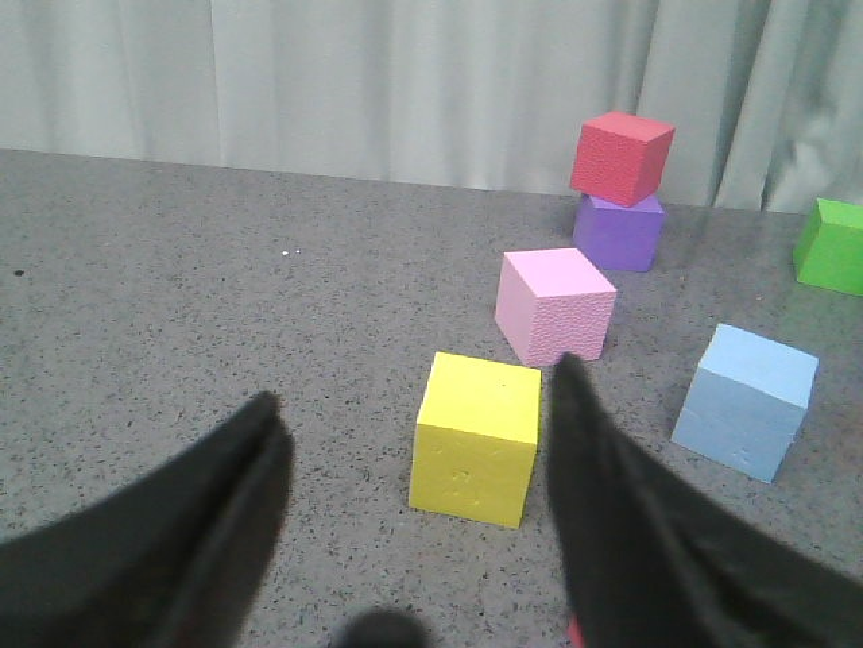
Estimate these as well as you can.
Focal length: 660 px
the pink cube at (556, 300) depth estimate ... 0.444 m
viewer distance to the yellow cube at (478, 421) ... 0.328 m
the yellow cube at (478, 421) longest dimension ... 0.083 m
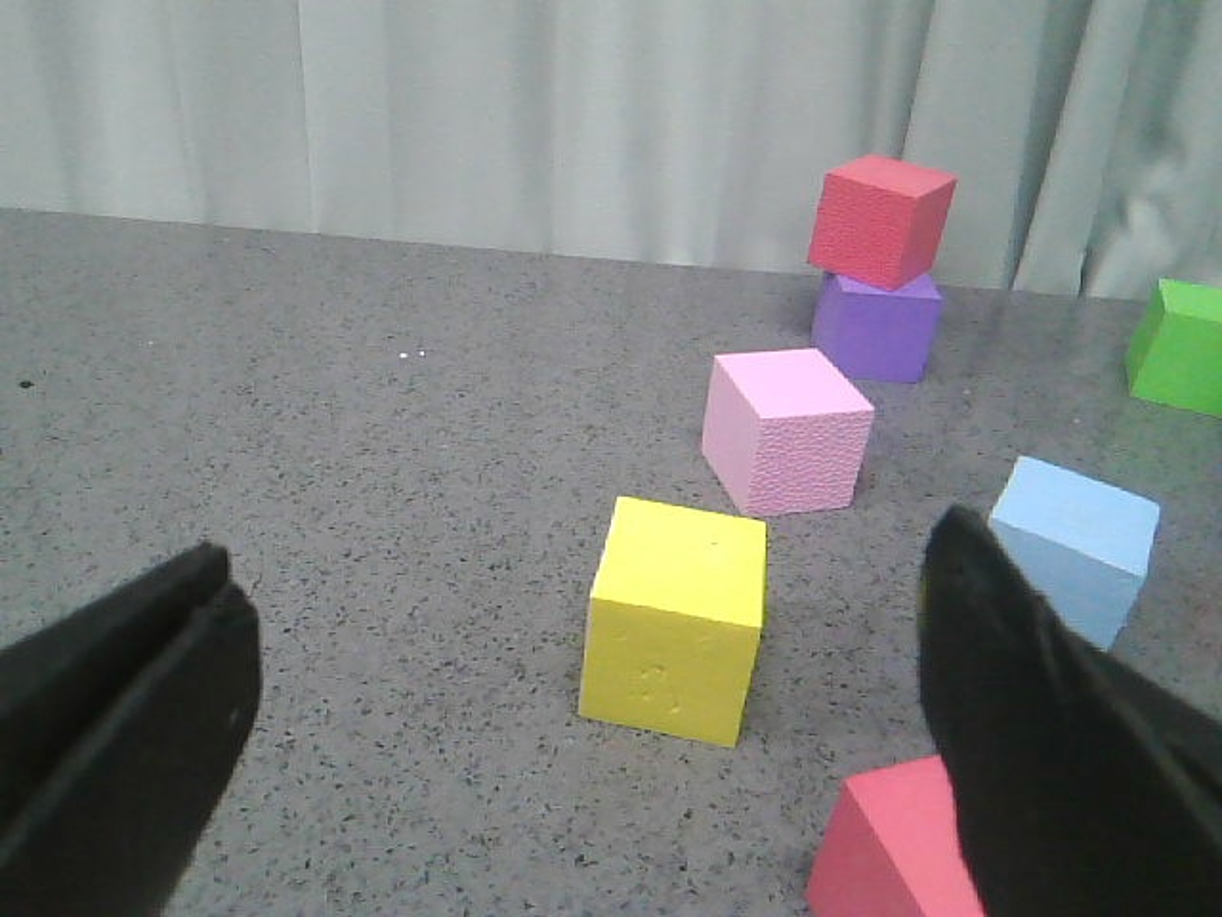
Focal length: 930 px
the pink cube at (787, 421) depth estimate ... 0.442 m
viewer distance to the yellow cube at (676, 597) ... 0.327 m
